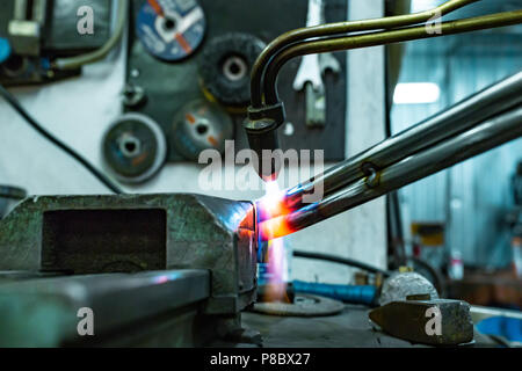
### how wide is the abrasive cutting disc at pixel 133,148, more than 8 cm? (yes/no)
yes

### Give an estimate of the distance between the abrasive cutting disc at pixel 133,148 and the metal tool at pixel 426,320.
about 71.4 cm

### Camera-to-abrasive cutting disc at pixel 133,148 range?
about 124.3 cm

### What's the span of the metal tool at pixel 426,320 along its longest direction?
about 10.7 cm

